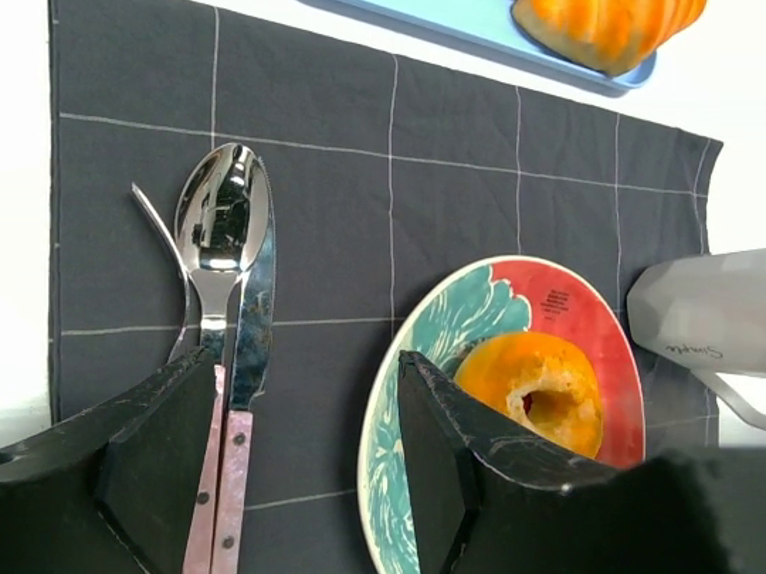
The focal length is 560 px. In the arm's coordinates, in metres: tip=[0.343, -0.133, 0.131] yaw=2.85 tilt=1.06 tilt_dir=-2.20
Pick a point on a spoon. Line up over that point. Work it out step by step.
Spoon: pixel (223, 226)
Going straight down, the gripper lands at: (187, 355)
Gap right in the picture: about 0.006 m
Gap up in the picture: about 0.053 m
Picture right, in the arm's axes = (cos(yaw), sin(yaw)) = (cos(2.85), sin(2.85)) = (-0.958, 0.287)
Picture up, in the arm's axes = (-sin(yaw), cos(yaw)) = (-0.287, -0.958)
Move = gap right * picture right + gap up * picture up = 0.006 * (-0.958, 0.287) + 0.053 * (-0.287, -0.958) = (-0.021, -0.049) m
Target = tip + move = (0.343, -0.133) + (-0.021, -0.049) = (0.322, -0.182) m
Distance to move = sqrt((-0.021)^2 + (-0.049)^2) = 0.053 m
Lined up before moving (within 0.02 m)? 0.053 >= 0.02, so no
